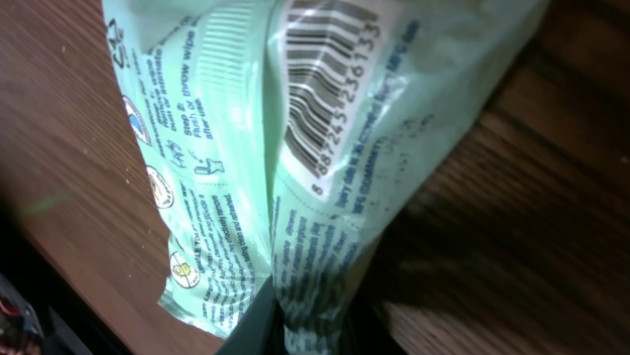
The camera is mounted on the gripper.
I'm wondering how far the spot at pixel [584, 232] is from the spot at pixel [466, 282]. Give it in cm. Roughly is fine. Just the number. 3
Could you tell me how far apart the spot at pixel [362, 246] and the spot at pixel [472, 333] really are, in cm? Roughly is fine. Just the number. 4
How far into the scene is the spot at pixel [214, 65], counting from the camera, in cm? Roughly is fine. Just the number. 7
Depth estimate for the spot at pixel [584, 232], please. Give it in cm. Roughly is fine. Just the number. 6
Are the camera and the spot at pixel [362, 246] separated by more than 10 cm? No
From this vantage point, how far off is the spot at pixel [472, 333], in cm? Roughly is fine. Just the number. 8
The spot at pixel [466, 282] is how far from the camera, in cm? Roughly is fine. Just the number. 8
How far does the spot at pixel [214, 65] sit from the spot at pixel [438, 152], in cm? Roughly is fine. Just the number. 5
